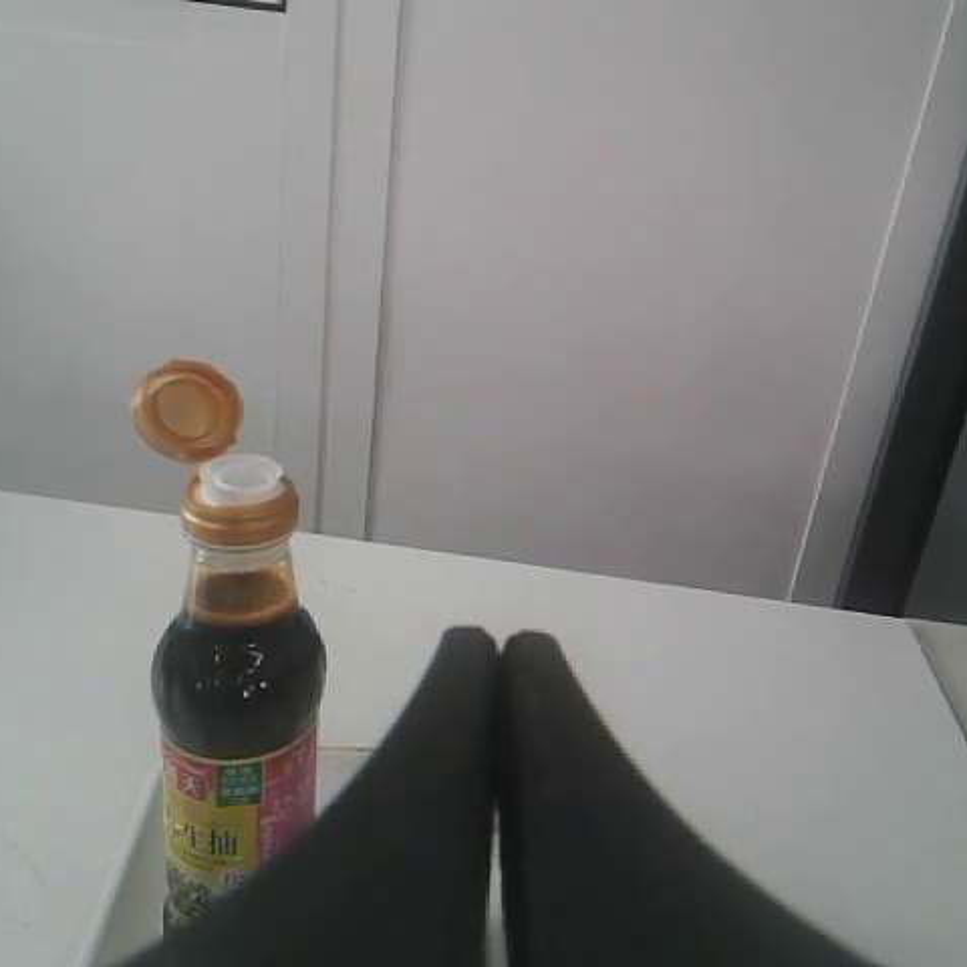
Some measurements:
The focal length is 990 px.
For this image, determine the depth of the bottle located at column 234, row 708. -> 36.5 cm
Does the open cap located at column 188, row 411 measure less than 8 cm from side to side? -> yep
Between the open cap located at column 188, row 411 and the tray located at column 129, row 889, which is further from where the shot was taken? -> the tray
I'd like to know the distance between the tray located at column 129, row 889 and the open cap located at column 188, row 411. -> 24.9 cm
